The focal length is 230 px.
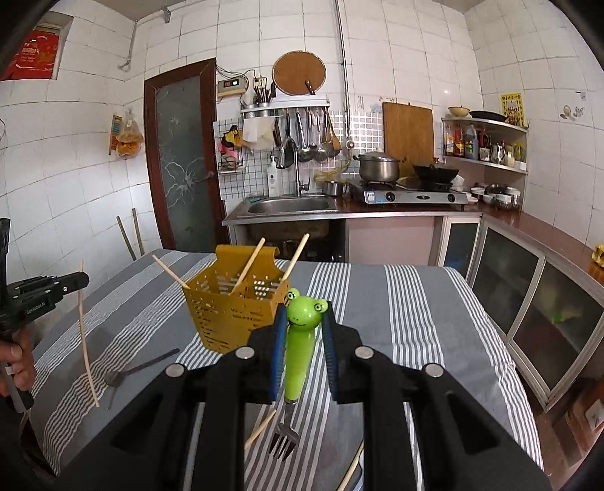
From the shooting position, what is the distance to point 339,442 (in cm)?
20.3

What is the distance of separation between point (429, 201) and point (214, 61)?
69.30 inches

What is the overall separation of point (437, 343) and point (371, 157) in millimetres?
1111

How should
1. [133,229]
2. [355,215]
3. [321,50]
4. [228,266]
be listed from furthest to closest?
[133,229] → [321,50] → [355,215] → [228,266]

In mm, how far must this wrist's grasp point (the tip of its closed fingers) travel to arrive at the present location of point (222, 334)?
249

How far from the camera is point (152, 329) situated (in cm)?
38.5

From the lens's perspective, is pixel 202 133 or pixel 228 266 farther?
pixel 202 133

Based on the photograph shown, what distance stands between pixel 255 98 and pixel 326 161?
67.0 centimetres

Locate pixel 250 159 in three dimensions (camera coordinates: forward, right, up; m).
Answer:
(1.528, -0.368, 0.621)

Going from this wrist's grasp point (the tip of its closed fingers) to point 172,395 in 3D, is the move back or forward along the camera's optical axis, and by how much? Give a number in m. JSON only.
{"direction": "back", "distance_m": 0.075}

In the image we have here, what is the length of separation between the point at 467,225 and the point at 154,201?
229.3 centimetres

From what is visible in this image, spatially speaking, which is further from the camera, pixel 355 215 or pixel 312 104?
pixel 312 104

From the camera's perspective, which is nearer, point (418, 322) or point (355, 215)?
point (418, 322)

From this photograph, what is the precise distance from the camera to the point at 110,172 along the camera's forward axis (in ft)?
4.15

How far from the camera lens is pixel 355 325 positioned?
40.1cm

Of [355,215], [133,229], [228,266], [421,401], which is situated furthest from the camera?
[133,229]

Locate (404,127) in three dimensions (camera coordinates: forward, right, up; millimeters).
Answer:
(1427, 749, 884)

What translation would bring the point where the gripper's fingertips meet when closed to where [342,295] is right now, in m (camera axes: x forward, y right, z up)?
(0.358, 0.084, -0.066)

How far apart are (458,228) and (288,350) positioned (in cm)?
140.4

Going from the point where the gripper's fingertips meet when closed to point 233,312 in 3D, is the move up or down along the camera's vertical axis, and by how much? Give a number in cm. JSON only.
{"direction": "down", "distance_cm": 5.1}

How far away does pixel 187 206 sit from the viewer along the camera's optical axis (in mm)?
1666

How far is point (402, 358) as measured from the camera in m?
0.31

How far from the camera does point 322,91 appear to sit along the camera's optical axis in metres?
1.34

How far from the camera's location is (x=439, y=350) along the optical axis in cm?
30.7

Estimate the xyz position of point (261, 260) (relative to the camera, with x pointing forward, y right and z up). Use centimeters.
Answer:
(34.3, -6.1, -1.8)

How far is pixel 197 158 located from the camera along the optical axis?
1516 mm

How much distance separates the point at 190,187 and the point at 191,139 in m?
0.38
